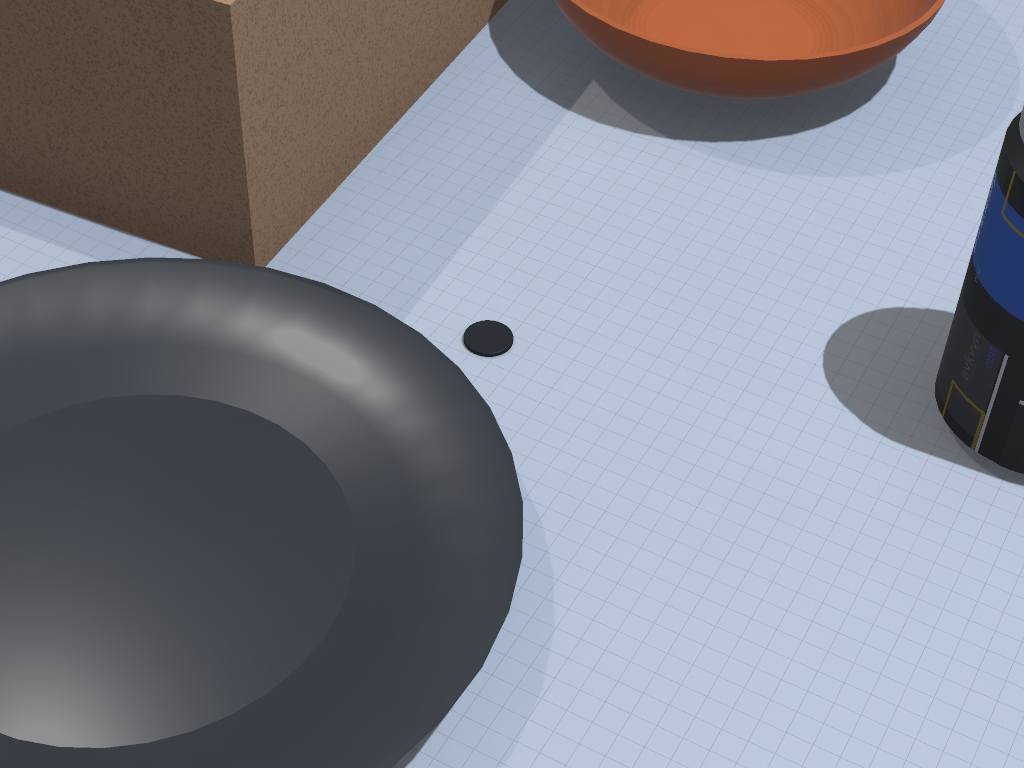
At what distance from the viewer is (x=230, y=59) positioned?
1.920 ft

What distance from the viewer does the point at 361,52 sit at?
0.674 m

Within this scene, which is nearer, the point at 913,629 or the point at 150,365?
the point at 913,629

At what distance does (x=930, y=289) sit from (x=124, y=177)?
316 mm

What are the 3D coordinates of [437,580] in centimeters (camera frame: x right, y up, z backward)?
(-2.3, -6.2, -52.9)

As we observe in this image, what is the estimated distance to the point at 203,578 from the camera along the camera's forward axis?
53.9 cm

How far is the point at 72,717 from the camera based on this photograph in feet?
1.640

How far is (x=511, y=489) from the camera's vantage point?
0.547 m

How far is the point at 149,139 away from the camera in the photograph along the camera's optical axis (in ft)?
2.065

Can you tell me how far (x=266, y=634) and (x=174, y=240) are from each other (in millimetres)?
199

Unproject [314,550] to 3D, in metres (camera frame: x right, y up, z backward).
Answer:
(-0.064, -0.054, -0.549)

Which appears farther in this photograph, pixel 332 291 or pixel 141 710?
pixel 332 291

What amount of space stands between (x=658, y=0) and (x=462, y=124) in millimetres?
134

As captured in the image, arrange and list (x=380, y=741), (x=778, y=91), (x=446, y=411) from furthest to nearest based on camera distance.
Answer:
(x=778, y=91) > (x=446, y=411) > (x=380, y=741)

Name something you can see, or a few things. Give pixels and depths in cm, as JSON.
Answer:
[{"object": "coin", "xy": [488, 338], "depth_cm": 62.8}]

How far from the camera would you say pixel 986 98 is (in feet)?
2.481

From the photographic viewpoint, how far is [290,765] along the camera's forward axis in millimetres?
478

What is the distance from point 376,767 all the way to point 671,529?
0.474 ft
